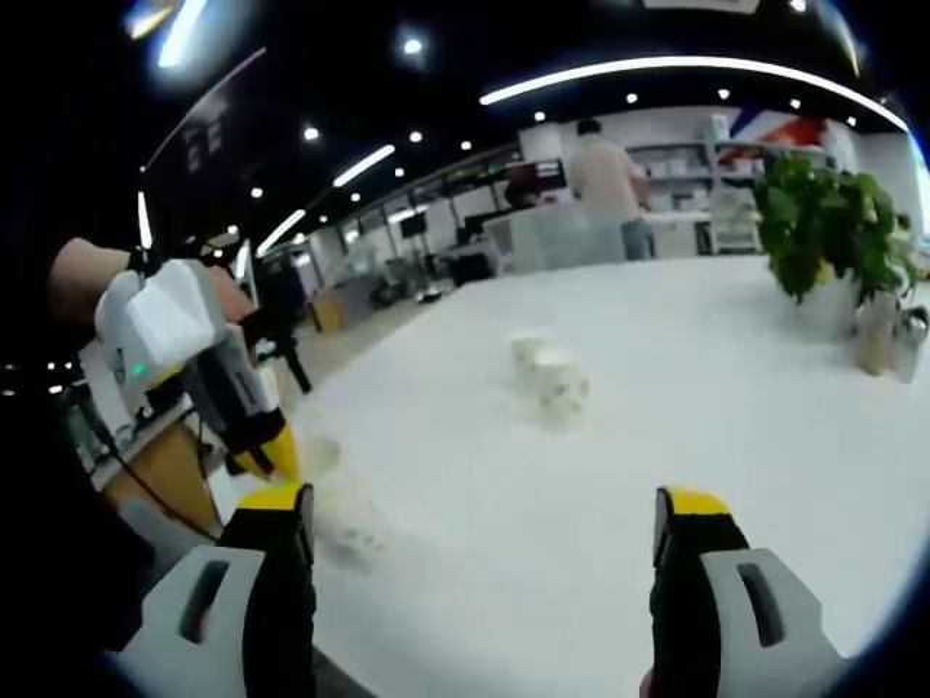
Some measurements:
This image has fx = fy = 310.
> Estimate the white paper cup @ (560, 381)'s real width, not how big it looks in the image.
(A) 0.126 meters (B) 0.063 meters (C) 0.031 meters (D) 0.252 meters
B
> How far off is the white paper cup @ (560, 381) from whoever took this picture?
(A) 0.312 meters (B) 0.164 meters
A
